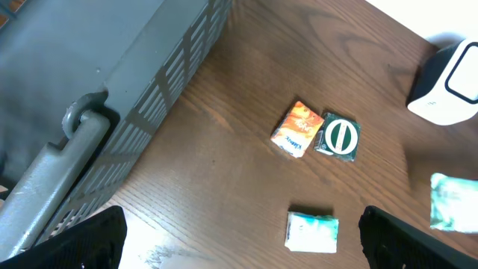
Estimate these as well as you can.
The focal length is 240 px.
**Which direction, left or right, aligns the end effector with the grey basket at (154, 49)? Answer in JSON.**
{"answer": "left"}

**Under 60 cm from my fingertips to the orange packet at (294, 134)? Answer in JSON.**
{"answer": true}

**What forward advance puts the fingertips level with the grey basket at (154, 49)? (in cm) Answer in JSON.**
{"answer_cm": 11.7}

